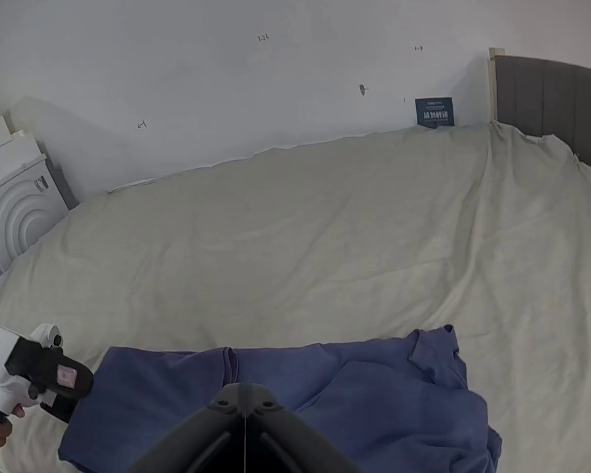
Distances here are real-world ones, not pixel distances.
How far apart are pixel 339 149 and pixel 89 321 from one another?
852 millimetres

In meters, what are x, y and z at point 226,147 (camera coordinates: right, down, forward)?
(-0.292, -0.400, 1.207)

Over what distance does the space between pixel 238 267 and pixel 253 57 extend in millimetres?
946

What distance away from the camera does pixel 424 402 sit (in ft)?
0.692

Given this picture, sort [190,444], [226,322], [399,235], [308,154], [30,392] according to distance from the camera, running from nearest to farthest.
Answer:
[190,444] < [30,392] < [226,322] < [399,235] < [308,154]

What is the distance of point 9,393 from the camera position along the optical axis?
0.509 feet

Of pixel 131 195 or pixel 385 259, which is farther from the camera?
pixel 131 195

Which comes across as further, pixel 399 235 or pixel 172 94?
pixel 172 94

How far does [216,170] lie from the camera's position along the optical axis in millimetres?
1002

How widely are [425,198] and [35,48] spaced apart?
1854 millimetres

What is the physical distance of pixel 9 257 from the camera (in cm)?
81.4

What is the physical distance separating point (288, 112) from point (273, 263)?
2.851ft

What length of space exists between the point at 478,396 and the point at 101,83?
62.97 inches

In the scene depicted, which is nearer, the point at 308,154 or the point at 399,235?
the point at 399,235

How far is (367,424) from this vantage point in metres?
0.207

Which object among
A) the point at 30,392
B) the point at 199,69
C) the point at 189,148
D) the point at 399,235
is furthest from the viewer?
the point at 189,148

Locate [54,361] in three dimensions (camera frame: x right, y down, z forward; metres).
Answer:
(-0.226, 0.117, 0.186)

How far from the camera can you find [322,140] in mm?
1184

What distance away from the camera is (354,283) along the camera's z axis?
1.291 ft

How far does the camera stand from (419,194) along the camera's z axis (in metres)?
0.566

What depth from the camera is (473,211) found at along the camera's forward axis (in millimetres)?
474

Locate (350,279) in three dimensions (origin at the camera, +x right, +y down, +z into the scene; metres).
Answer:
(0.078, 0.060, 0.400)

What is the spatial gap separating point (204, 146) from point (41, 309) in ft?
3.135
